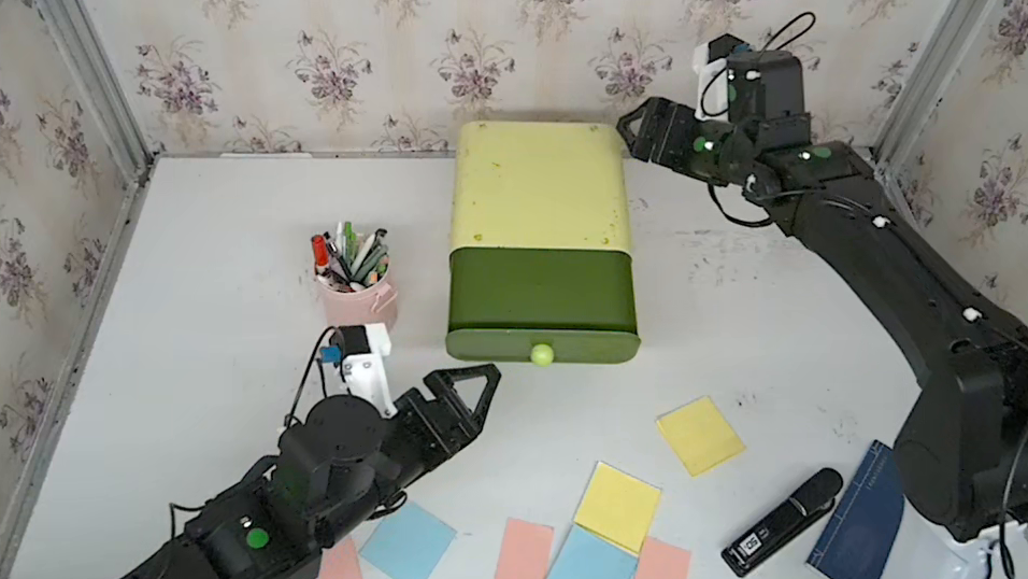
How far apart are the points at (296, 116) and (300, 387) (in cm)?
74.2
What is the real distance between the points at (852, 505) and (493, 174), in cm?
54.5
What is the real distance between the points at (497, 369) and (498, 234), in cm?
17.6
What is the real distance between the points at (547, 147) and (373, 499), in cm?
46.0
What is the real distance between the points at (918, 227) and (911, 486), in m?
0.786
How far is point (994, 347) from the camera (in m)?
0.506
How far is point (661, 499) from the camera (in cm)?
88.2
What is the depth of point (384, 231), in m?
0.960
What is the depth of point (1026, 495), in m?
0.510
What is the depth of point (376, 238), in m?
0.964
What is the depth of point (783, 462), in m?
0.918
